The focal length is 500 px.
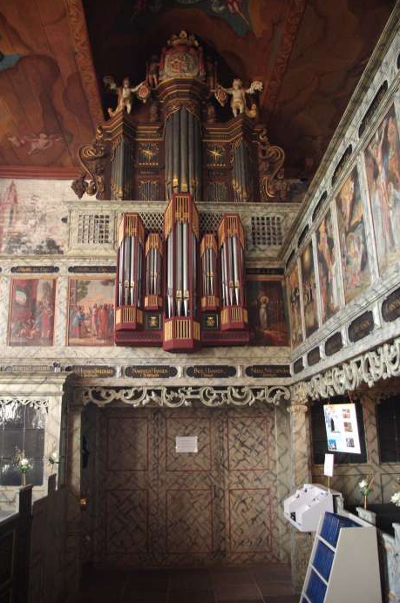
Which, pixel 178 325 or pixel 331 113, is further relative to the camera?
pixel 331 113

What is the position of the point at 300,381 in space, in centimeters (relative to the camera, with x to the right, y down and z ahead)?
(170, 135, 857)

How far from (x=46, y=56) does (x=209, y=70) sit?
3711 mm

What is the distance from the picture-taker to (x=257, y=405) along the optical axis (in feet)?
34.5

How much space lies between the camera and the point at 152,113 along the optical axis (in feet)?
38.4

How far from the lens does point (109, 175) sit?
1130cm

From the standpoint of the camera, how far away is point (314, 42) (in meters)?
10.3

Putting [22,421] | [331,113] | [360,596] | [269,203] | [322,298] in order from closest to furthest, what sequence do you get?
1. [360,596]
2. [322,298]
3. [22,421]
4. [269,203]
5. [331,113]

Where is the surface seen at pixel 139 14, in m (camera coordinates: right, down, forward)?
(-1.30, -6.22, 10.91)

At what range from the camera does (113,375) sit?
30.3 feet

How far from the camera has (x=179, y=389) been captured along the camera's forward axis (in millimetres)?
9263

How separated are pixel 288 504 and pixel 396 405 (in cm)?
331

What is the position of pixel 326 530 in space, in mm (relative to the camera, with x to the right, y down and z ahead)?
(1650, 2986, 6592)

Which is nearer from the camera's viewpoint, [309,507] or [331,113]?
[309,507]

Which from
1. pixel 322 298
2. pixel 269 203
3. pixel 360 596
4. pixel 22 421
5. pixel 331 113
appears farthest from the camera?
pixel 331 113

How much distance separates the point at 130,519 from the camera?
10117mm

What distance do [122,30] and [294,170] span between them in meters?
5.40

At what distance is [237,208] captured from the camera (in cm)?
1020

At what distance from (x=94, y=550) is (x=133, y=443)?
2.16 m

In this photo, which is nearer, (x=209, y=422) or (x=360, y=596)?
(x=360, y=596)

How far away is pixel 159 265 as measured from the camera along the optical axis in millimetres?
9232

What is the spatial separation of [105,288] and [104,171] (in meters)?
3.19

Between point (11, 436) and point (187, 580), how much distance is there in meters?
4.10
